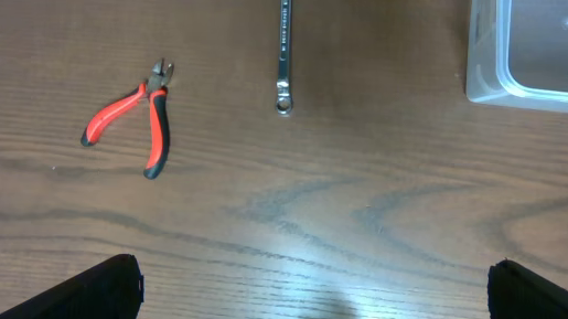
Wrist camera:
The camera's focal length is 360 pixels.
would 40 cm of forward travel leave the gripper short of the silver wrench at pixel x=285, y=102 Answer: no
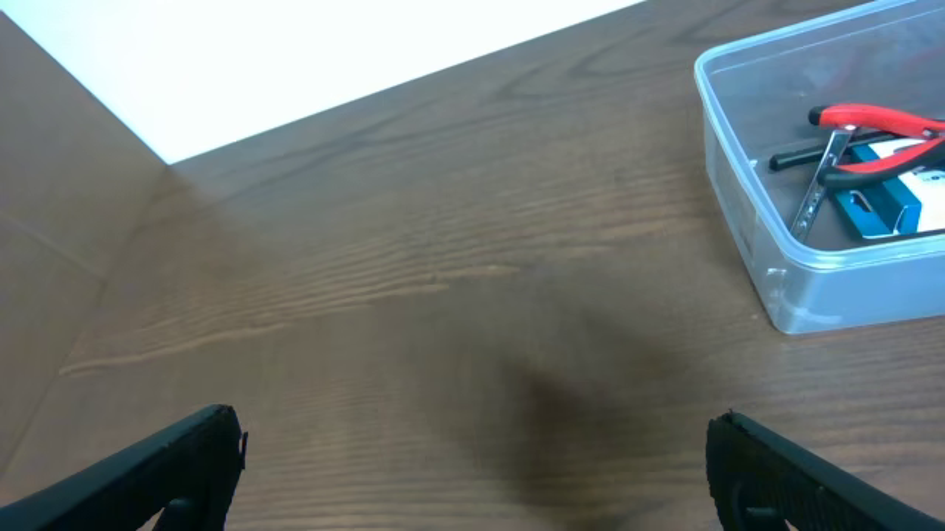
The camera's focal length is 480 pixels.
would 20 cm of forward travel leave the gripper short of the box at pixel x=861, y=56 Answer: yes
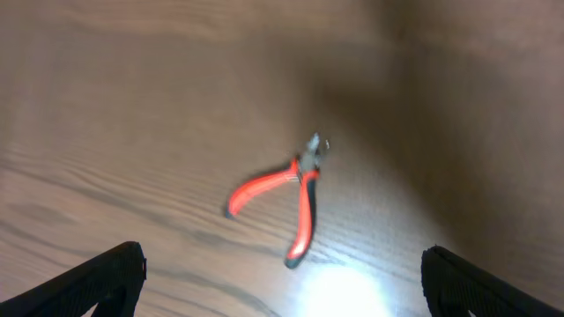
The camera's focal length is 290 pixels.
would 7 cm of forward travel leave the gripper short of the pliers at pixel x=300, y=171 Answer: yes
